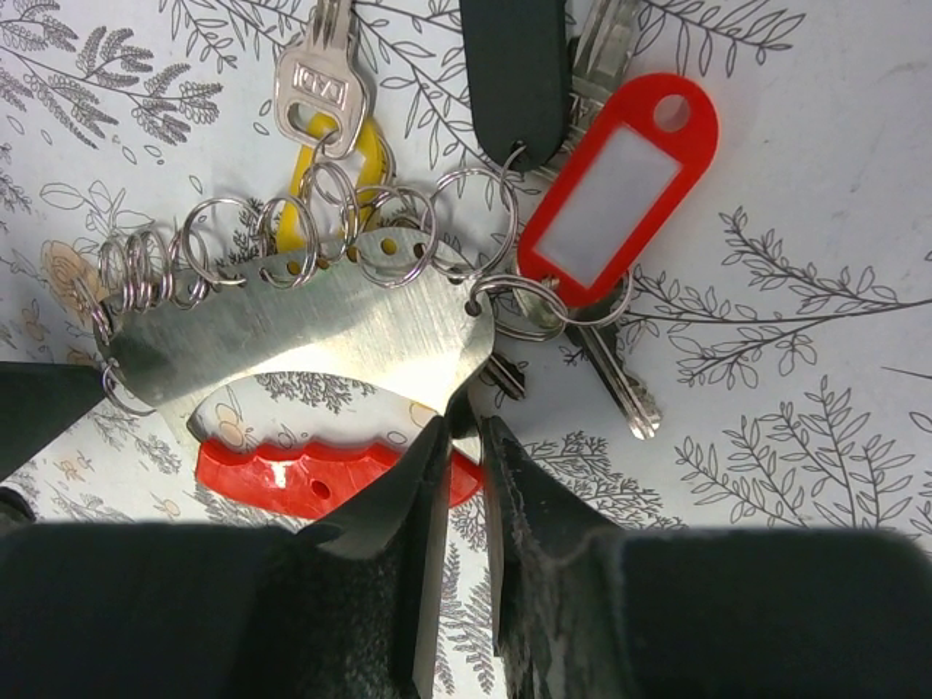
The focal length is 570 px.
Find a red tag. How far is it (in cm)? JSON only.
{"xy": [635, 166], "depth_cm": 10.9}
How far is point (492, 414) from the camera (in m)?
0.149
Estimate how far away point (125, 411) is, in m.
0.219
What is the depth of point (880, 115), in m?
0.093
